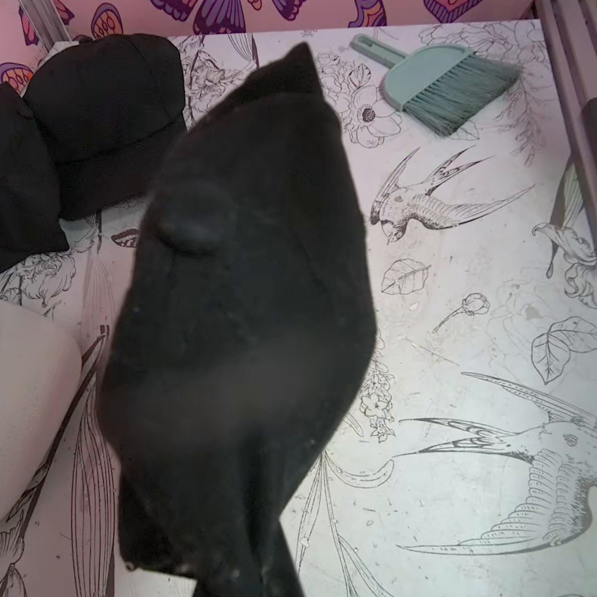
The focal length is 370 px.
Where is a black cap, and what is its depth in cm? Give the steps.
Location: (105, 91)
Endpoints: (45, 141), (184, 99)
Size in the image = sqrt((184 - 45)^2 + (141 - 99)^2) = 145 px
Physical size: about 16.1 cm
Distance from the camera = focal length * physical size / size in the image = 370 * 16.1 / 145 = 41.1 cm
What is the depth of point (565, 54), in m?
0.422
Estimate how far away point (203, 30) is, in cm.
59.1
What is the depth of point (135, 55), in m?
0.398
